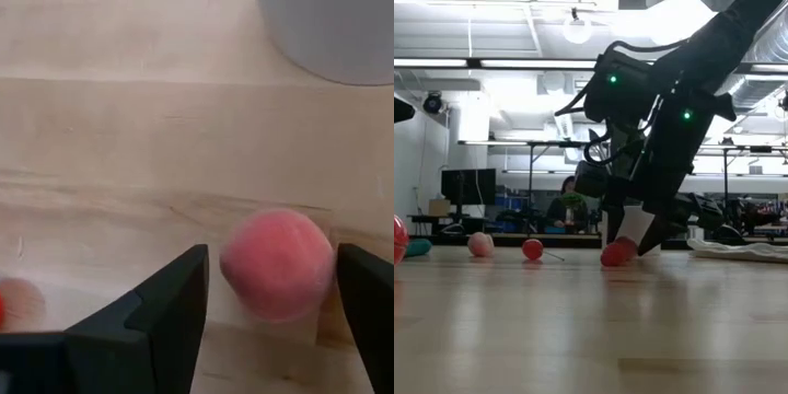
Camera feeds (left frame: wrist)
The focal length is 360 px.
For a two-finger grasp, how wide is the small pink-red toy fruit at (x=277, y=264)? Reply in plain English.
The small pink-red toy fruit at (x=277, y=264) has a width of 3.1 centimetres.
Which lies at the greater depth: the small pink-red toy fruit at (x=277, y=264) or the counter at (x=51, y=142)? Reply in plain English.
Of the small pink-red toy fruit at (x=277, y=264) and the counter at (x=51, y=142), the more distant from the viewpoint is the counter.
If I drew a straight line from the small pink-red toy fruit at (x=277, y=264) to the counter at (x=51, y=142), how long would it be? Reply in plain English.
The straight-line distance between the small pink-red toy fruit at (x=277, y=264) and the counter at (x=51, y=142) is 12.2 centimetres.
